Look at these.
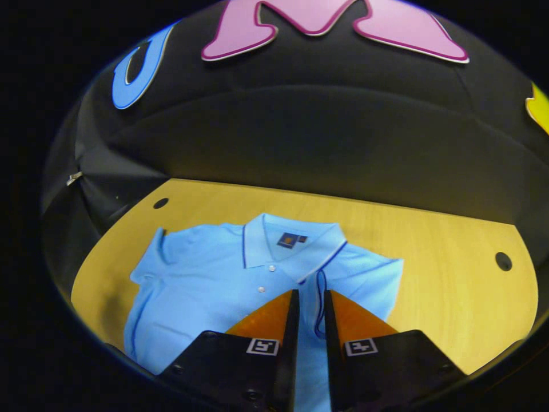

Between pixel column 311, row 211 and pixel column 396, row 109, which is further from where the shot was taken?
Pixel column 311, row 211.
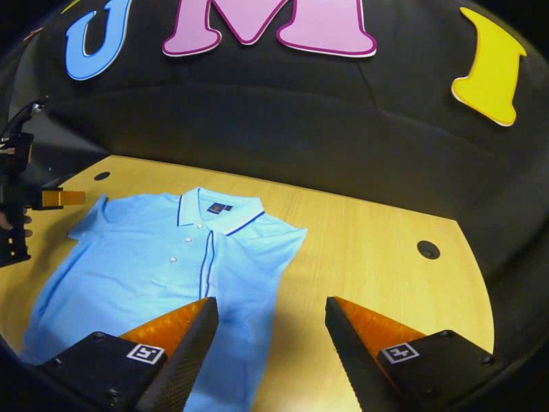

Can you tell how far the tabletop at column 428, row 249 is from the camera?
34.6 cm.
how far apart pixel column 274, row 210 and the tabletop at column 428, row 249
32.5 cm.
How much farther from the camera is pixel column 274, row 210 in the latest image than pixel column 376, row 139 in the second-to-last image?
20.7 cm.
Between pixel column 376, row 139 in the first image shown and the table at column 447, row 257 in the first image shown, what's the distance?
25.0 cm.
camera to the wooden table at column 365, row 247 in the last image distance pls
35.1 cm.
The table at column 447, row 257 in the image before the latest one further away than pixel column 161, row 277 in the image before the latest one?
No.
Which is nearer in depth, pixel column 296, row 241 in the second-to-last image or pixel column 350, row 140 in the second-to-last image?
Pixel column 350, row 140 in the second-to-last image.
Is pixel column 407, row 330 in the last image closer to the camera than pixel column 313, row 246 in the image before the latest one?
Yes.
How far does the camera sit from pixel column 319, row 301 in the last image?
25.9 cm.
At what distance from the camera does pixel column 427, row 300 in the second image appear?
25.0 cm.
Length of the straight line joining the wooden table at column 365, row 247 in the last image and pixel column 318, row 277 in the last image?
11.6 cm.
